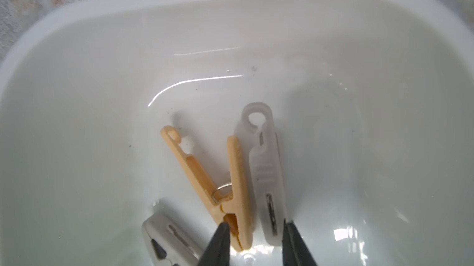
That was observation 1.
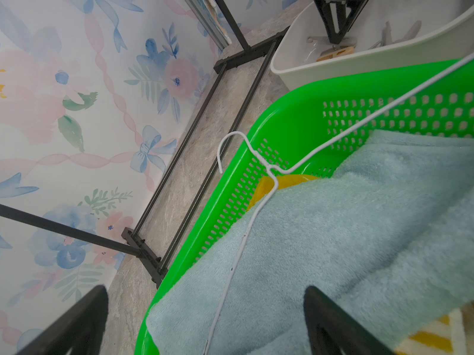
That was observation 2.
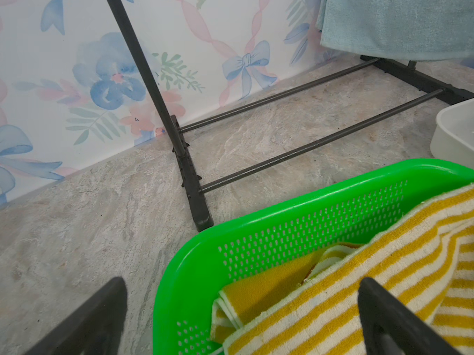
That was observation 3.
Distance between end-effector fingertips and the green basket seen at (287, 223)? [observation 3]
Roughly 0.18 m.

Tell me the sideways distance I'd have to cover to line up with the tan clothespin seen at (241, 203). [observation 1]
About 0.01 m left.

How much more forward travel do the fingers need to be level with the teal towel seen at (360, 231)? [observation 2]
It's 0.05 m.

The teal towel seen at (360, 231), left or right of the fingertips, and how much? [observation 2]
For the teal towel seen at (360, 231): 0.11 m right.

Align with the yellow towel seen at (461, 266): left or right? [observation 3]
That's right.

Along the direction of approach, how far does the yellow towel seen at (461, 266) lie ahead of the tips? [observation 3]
Estimated 0.10 m.

